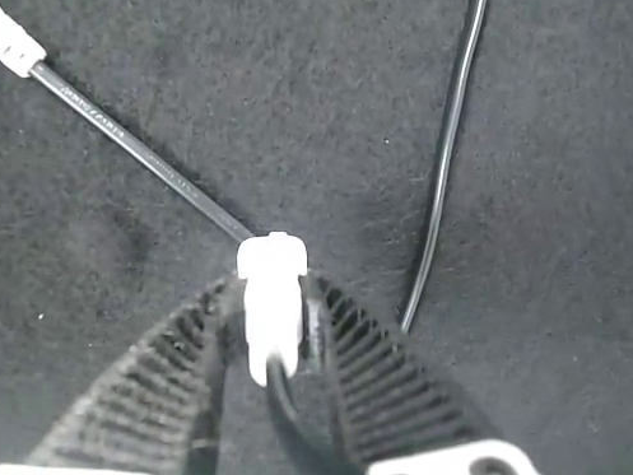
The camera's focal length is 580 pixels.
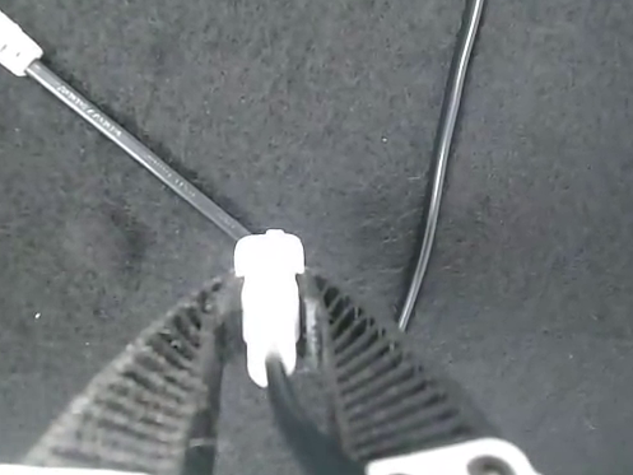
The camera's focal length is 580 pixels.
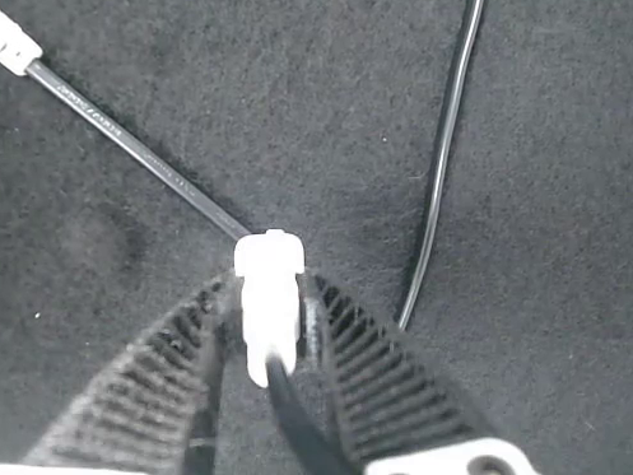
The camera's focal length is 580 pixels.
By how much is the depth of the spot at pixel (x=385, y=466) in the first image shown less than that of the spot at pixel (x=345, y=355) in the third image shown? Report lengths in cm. 2.2
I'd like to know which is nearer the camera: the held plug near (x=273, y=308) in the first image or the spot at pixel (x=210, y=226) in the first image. held plug near (x=273, y=308) in the first image
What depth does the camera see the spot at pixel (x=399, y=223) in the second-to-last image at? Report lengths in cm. 16.9
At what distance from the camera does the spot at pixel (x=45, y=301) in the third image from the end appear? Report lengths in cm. 16.8
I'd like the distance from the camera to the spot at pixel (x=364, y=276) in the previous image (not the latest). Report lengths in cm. 17.1
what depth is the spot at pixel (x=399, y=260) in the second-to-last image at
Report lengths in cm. 17.1
